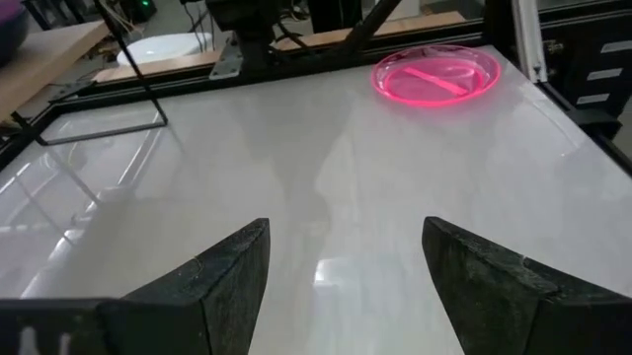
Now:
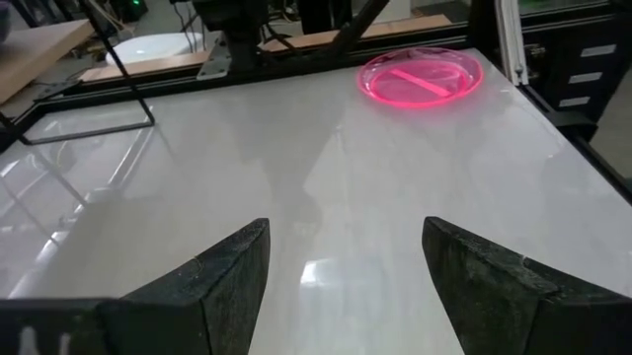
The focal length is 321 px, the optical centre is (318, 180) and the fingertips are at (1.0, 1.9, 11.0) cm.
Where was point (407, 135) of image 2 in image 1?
[420, 134]
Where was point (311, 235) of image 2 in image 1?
[322, 234]
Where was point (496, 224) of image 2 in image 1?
[510, 224]
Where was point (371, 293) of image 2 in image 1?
[383, 293]
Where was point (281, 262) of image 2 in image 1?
[295, 262]
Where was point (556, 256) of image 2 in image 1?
[573, 258]
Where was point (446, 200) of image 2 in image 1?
[459, 200]
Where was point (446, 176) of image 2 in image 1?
[460, 175]
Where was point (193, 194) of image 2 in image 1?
[204, 194]
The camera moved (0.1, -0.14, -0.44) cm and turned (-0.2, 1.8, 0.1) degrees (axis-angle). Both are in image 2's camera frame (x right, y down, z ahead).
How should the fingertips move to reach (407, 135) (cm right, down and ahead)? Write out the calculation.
In image 1: (420, 134)
Lens distortion: small
Without the rotation = (420, 134) rotated by (0.2, -1.8, -0.1) degrees = (409, 133)
Disparity in x = 409 − 407 = 2 px, too small to triangulate
Depth by eye ≈ 34.6 cm
Right of the camera = (x − centre x) × depth / focal length = (407 − 318) × 34.6 / 321 = 9.6 cm
Down from the camera = (y − centre y) × depth / focal length = (135 − 180) × 34.6 / 321 = -4.9 cm
From the fingertips = (right, down, depth) − fingertips = (9.6, -4.9, 34.6) − (1.0, 1.9, 11.0) = (8.6, -6.8, 23.6) cm
Between the fingers? no
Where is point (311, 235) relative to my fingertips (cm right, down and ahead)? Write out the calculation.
In image 1: (322, 234)
Lens distortion: small
Without the rotation = (322, 234) rotated by (0.2, -1.8, -0.1) degrees = (312, 233)
Disparity in y = 233 − 235 = -2 px, too small to triangulate
Depth by eye ≈ 26.9 cm
Right of the camera = (x − centre x) × depth / focal length = (311 − 318) × 26.9 / 321 = -0.6 cm
Down from the camera = (y − centre y) × depth / focal length = (235 − 180) × 26.9 / 321 = 4.6 cm
From the fingertips = (right, down, depth) − fingertips = (-0.6, 4.6, 26.9) − (1.0, 1.9, 11.0) = (-1.6, 2.7, 15.9) cm
Between the fingers? no
